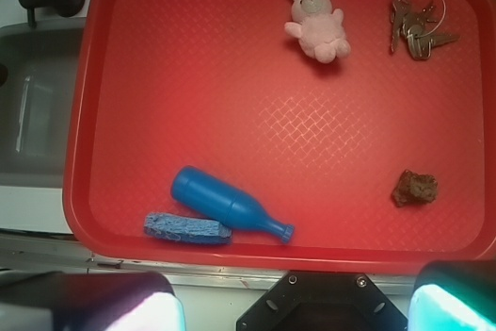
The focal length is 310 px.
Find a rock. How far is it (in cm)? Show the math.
Location: (414, 187)
Opposite edges: (393, 188), (437, 188)
Apparent size = 437 - 393 = 44 px
Physical size ≈ 3.7 cm
Depth = focal length · physical size / apparent size = 310 · 3.7 / 44 = 26.1 cm
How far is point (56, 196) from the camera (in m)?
0.29
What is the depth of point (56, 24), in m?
0.31
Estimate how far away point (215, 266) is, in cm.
28.4
